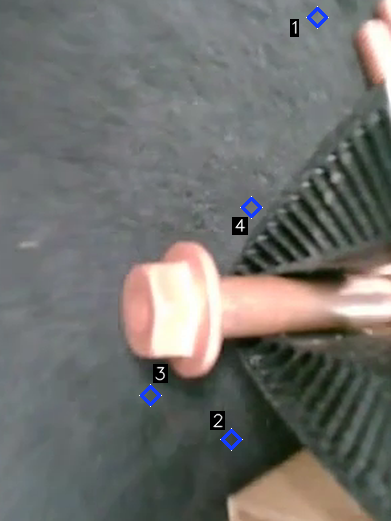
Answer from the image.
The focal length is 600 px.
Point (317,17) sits 16.2 centimetres from the camera.
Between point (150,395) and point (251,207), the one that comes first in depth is point (150,395).
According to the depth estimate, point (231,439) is 13.0 centimetres from the camera.
